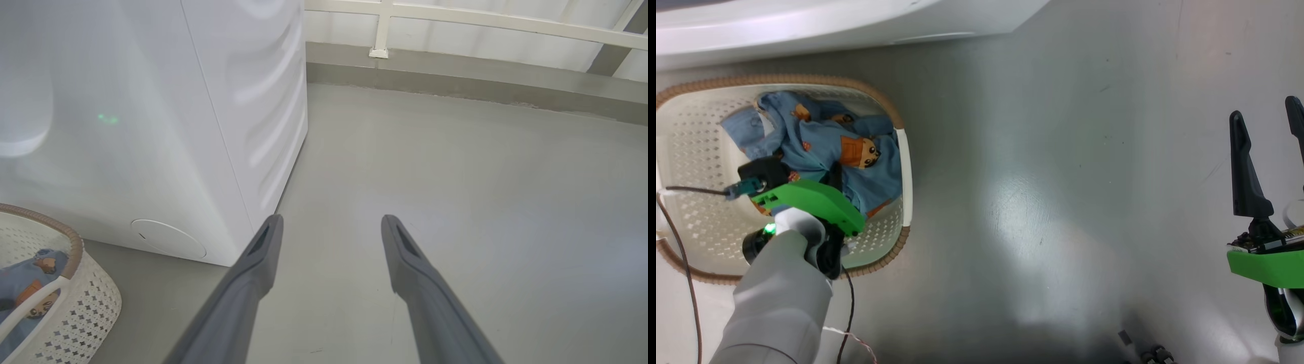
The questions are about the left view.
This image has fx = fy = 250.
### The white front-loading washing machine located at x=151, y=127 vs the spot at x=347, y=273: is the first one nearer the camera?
yes

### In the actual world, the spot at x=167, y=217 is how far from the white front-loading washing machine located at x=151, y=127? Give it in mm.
Estimated: 142 mm.

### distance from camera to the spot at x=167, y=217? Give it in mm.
Estimated at 297 mm.

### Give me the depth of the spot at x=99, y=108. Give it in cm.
19.1 cm.

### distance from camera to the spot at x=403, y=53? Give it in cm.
That's 89.6 cm.

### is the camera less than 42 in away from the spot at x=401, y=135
yes

